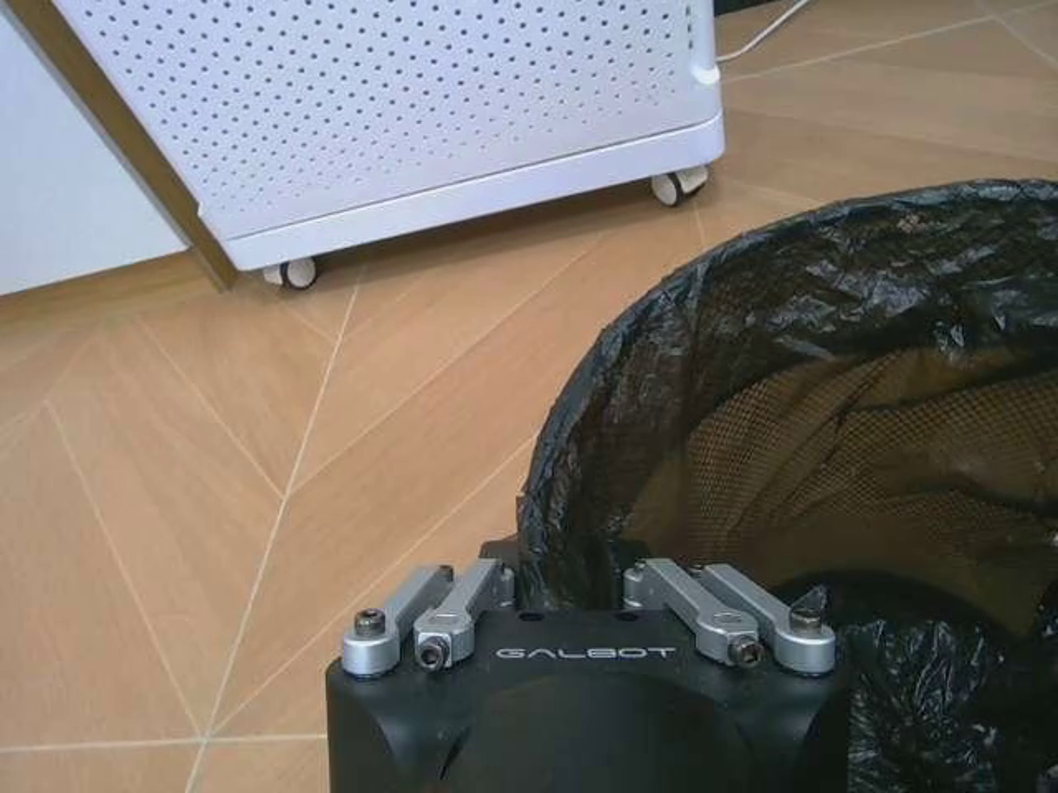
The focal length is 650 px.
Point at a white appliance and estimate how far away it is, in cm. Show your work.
Location: (321, 124)
Opposite edges: (151, 134), (721, 134)
Size in the image = 721 − 151 = 570 px
Real size ≈ 55.2 cm
Depth = focal length × real size / size in the image = 650 × 55.2 / 570 = 62.9 cm
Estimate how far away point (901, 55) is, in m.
0.787
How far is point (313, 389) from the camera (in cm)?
65.9
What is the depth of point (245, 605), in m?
0.505
